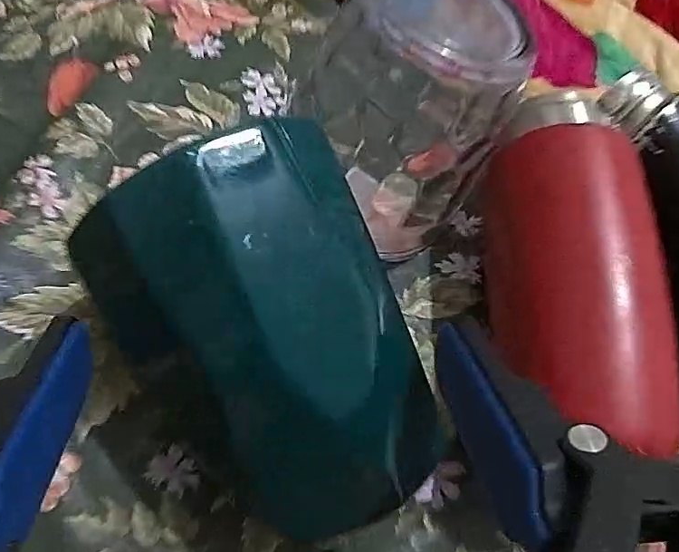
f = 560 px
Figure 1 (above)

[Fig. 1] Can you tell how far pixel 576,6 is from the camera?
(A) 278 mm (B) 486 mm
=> (B) 486 mm
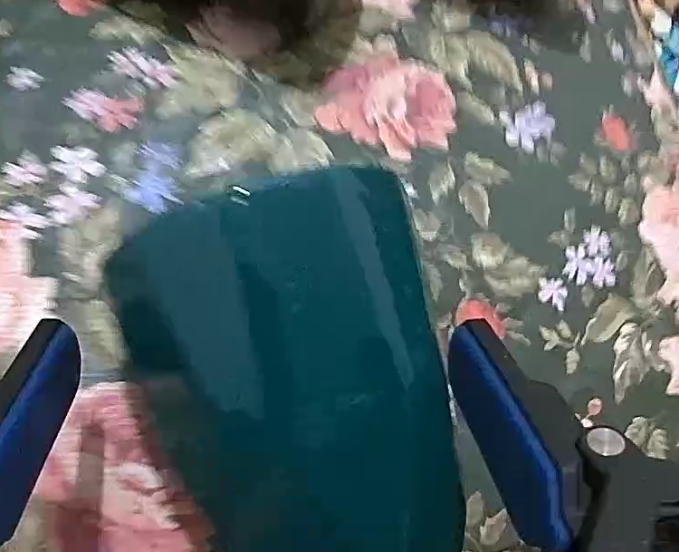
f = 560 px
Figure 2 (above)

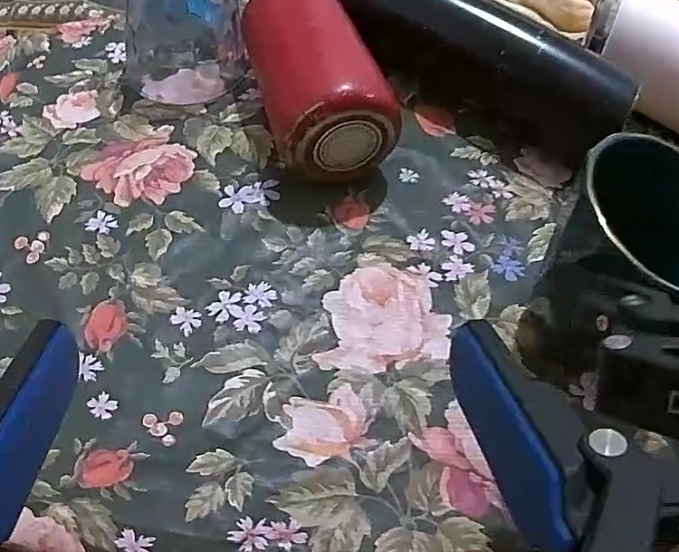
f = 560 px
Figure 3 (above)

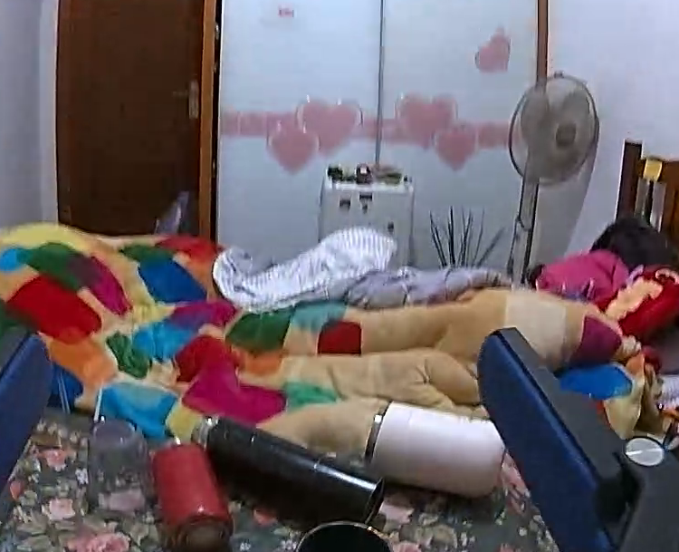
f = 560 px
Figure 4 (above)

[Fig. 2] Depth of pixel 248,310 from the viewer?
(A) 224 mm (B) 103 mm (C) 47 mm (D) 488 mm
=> (B) 103 mm
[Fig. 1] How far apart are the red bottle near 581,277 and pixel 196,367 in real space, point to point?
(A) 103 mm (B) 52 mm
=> (A) 103 mm
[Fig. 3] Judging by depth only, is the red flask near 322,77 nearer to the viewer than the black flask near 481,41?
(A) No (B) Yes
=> (B) Yes
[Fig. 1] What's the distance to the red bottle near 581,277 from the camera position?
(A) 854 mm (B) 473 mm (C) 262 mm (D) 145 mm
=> (D) 145 mm
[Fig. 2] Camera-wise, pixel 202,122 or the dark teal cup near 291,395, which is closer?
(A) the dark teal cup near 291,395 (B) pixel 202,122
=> (A) the dark teal cup near 291,395
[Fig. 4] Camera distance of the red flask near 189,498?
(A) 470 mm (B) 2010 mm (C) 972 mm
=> (A) 470 mm
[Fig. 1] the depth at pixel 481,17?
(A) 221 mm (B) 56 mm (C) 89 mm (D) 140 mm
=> (D) 140 mm
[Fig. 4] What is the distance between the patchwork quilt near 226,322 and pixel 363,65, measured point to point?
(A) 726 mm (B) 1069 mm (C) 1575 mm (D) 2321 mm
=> (C) 1575 mm
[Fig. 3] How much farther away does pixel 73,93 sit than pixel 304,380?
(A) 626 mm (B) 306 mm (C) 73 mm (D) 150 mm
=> (C) 73 mm
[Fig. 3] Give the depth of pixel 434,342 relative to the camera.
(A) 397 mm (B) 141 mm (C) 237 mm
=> (C) 237 mm
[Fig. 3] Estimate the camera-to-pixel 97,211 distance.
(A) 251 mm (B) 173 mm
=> (A) 251 mm
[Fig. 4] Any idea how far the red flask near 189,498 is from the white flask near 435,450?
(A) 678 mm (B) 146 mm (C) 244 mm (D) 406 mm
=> (C) 244 mm
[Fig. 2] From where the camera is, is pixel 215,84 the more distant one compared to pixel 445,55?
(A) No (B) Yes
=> (A) No
